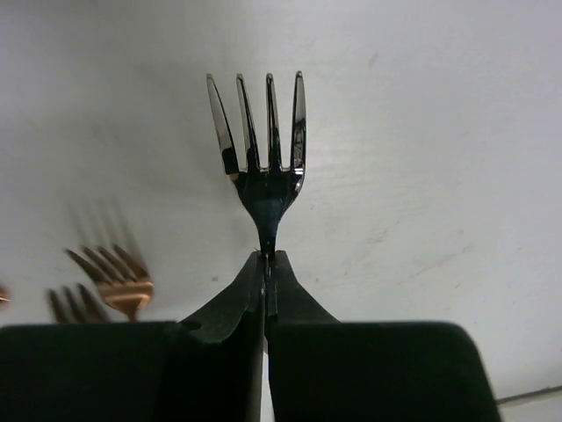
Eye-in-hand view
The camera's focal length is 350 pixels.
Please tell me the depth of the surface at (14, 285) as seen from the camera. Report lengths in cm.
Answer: Its depth is about 16.5 centimetres.
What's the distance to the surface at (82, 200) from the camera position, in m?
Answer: About 0.148 metres.
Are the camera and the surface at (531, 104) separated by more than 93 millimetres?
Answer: Yes
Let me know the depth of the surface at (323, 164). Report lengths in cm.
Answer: 16.3 centimetres.
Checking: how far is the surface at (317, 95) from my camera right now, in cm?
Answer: Roughly 14.4 centimetres from the viewpoint.
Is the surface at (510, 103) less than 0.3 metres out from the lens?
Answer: Yes
